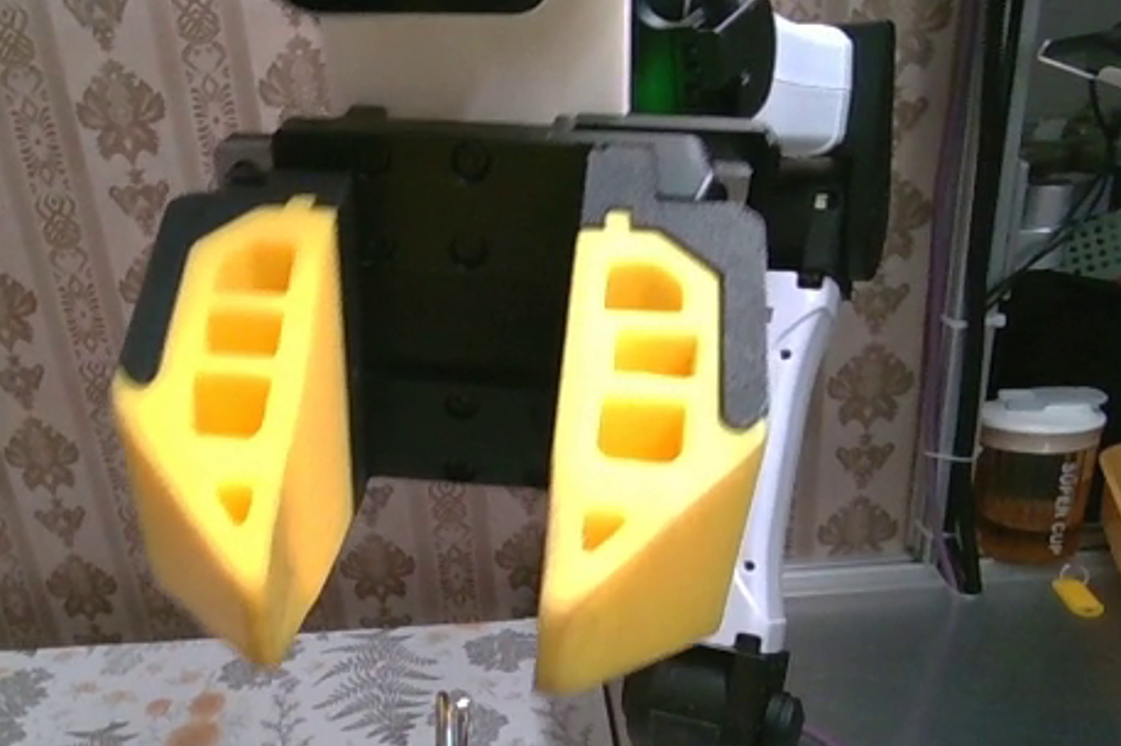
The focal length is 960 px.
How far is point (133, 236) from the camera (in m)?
0.750
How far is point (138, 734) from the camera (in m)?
0.721
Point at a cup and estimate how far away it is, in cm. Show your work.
Position in the image: (1041, 436)
Edges: (1028, 563), (1046, 391)
Apparent size = sqrt((1046 - 1028)^2 + (563 - 391)^2) = 173 px
Actual size ≈ 14.2 cm
Depth = focal length * actual size / apparent size = 960 * 14.2 / 173 = 78.8 cm
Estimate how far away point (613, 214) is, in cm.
13.8
